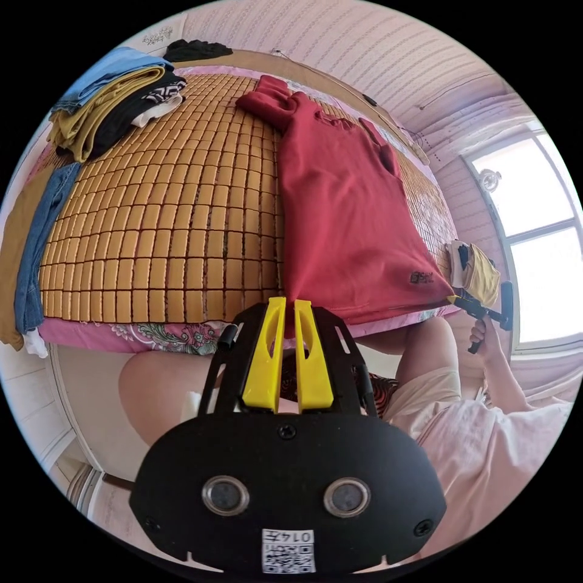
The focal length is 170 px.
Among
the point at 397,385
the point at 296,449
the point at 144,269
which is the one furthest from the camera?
the point at 397,385

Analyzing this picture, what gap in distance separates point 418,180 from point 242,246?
1028 mm

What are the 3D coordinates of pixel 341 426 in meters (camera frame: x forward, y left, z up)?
(0.047, -0.016, -0.043)

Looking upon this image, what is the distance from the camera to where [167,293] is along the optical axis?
0.177m

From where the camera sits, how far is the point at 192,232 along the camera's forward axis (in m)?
0.195

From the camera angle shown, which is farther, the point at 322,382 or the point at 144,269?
the point at 144,269

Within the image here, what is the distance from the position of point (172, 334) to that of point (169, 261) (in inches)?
3.65

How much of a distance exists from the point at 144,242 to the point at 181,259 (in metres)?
0.063

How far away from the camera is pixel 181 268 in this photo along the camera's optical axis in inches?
7.33

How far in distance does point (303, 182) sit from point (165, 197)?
0.226 m

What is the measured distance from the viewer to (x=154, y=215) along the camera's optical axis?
6.81 inches

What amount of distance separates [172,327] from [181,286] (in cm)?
5.2

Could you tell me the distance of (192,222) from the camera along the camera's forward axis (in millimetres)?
196

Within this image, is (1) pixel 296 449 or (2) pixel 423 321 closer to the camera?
(1) pixel 296 449

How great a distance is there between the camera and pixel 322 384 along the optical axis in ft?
0.221

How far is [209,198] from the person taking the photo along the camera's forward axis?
20.8 centimetres

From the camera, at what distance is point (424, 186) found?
667 millimetres

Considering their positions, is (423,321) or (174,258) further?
(423,321)

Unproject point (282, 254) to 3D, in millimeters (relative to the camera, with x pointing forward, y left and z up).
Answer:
(249, 16, 65)

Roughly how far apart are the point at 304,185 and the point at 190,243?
206 millimetres

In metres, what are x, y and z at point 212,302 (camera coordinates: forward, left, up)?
(0.198, 0.101, -0.006)

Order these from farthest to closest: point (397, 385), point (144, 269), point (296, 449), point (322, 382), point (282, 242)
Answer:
point (397, 385) > point (282, 242) > point (144, 269) > point (322, 382) > point (296, 449)

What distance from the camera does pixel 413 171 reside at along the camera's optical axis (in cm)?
63.9
